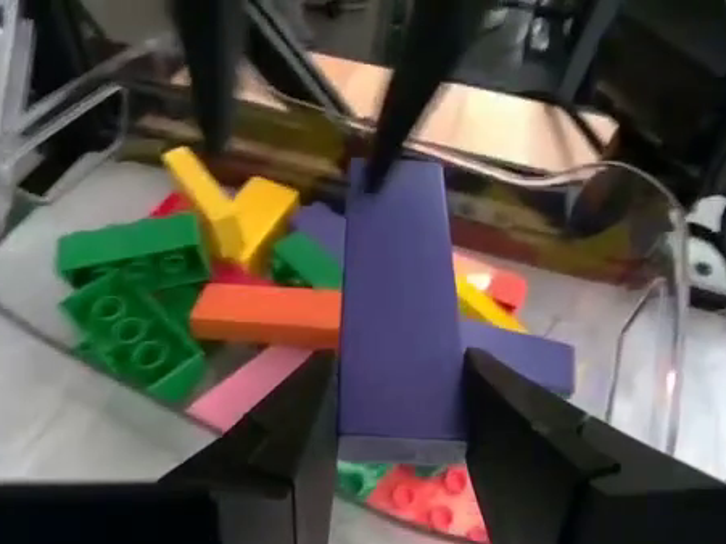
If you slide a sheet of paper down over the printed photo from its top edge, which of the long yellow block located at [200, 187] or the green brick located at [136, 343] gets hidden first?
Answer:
the long yellow block
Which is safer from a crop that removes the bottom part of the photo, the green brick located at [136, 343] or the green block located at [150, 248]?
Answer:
the green block
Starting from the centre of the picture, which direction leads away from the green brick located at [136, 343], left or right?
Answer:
right
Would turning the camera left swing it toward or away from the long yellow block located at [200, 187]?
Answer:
toward
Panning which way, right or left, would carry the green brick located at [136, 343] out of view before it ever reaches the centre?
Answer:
right
